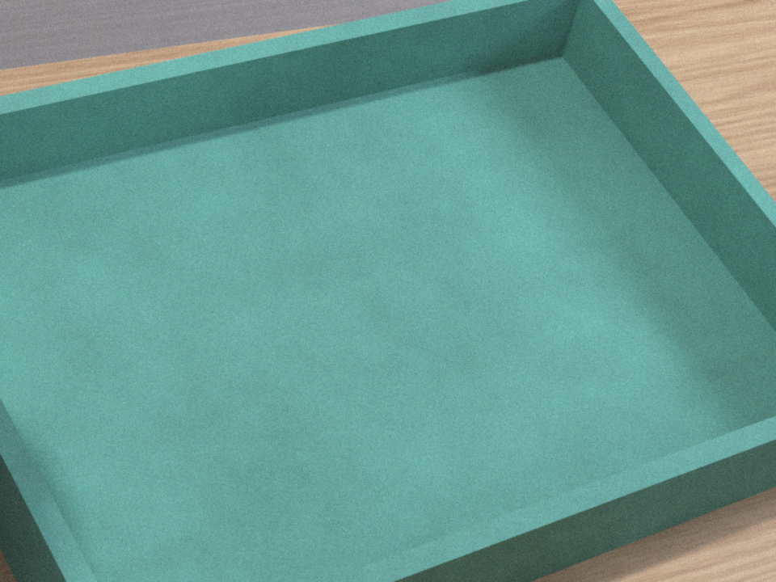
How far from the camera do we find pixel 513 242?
0.633 m

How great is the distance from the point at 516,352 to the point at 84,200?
0.441ft

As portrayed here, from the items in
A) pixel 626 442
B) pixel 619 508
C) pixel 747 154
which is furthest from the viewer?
pixel 747 154

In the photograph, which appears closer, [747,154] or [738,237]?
[738,237]

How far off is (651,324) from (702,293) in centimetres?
2.4

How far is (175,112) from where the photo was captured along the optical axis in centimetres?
61.5

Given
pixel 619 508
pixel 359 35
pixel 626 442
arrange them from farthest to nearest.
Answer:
pixel 359 35 → pixel 626 442 → pixel 619 508

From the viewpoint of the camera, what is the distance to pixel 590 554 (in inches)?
22.17

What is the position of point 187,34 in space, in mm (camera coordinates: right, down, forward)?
(-85, -109, 869)

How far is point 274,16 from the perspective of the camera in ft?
2.900

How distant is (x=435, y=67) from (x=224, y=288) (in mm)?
121

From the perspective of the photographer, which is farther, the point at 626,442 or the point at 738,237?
the point at 738,237

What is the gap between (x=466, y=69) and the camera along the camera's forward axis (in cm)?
67.7

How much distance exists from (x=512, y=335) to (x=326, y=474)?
82 millimetres

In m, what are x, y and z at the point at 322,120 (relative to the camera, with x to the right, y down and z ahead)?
(-0.021, -0.054, 0.647)

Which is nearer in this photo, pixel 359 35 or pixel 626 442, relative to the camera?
pixel 626 442

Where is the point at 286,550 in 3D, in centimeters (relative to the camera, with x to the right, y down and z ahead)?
(-2.7, 6.8, 53.9)

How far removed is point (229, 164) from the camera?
62.5cm

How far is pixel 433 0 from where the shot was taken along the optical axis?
0.922m

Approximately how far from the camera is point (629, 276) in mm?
636

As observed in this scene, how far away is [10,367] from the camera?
55.6cm

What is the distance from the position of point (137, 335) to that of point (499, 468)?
108 millimetres

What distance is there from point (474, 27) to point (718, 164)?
0.296 ft
